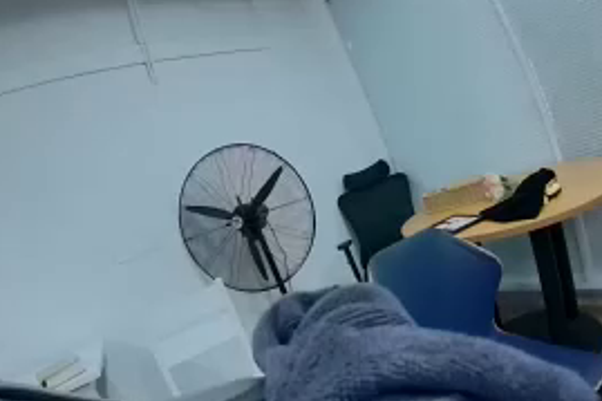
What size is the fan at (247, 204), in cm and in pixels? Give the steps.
Physical size: about 74.1 cm
Endpoints: (247, 144), (247, 290)
Size in pixels = 290 - 144 = 146 px
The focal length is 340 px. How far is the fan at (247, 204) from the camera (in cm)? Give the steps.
Distance from the camera = focal length * physical size / size in pixels = 340 * 74.1 / 146 = 172.6 cm
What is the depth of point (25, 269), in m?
1.339
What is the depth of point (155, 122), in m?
1.794
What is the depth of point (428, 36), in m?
1.826
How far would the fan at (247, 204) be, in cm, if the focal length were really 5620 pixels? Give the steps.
Distance from the camera = focal length * physical size / size in pixels = 5620 * 74.1 / 146 = 2852.3 cm
